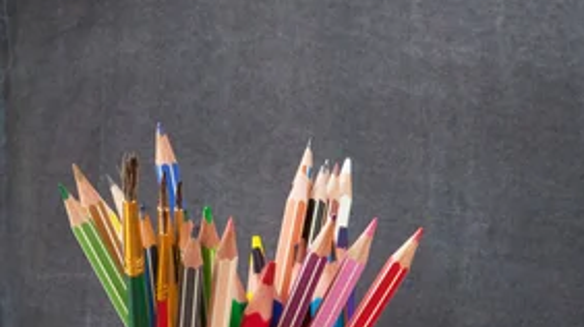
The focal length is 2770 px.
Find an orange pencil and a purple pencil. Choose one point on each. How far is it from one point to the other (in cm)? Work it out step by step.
Orange pencil: pixel (293, 226), depth ≈ 98.9 cm
Purple pencil: pixel (297, 305), depth ≈ 96.8 cm
Offset in the image plane ≈ 2.8 cm
Depth offset = 98.9 - 96.8 = 2.1 cm
Straight-line distance = √(offset in the image plane² + depth offset²) = √(2.8² + 2.1²) = 3.5 cm
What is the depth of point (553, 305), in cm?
130.3
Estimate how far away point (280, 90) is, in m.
1.27
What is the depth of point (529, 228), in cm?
129.3
